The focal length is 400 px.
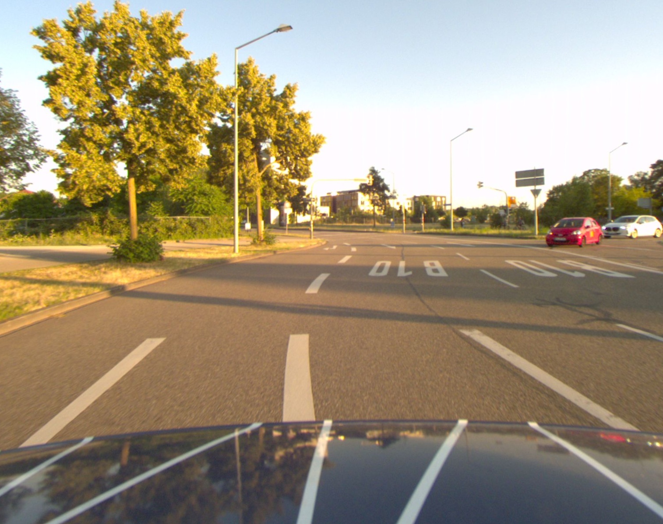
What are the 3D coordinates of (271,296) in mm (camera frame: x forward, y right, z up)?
(8836, -1324, -718)

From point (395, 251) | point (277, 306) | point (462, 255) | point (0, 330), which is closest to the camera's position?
point (0, 330)

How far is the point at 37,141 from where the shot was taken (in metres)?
17.0

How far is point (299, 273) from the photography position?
12330mm

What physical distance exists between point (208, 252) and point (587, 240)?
61.1 feet

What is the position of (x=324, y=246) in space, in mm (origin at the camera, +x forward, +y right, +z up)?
(26289, -490, 1091)

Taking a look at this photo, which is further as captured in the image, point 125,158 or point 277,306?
point 125,158

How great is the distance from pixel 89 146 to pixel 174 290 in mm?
5370

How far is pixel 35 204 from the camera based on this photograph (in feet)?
251

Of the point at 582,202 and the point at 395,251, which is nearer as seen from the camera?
the point at 395,251

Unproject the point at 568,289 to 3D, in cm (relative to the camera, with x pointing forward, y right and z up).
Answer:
(884, 515, -56)

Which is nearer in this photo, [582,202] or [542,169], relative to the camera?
[542,169]

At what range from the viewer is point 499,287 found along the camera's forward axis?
29.9ft

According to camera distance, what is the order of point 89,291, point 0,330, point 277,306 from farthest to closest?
point 89,291 > point 277,306 > point 0,330

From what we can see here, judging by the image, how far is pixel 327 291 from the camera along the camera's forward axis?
9.30 m

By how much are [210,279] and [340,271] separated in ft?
13.2

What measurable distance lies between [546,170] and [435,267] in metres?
19.7

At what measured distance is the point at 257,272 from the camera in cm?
1281

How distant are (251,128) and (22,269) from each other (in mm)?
11002

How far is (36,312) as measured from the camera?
7160 millimetres

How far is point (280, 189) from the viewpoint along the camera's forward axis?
962 inches

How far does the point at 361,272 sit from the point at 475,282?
342 centimetres

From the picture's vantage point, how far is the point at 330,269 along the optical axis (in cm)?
1344
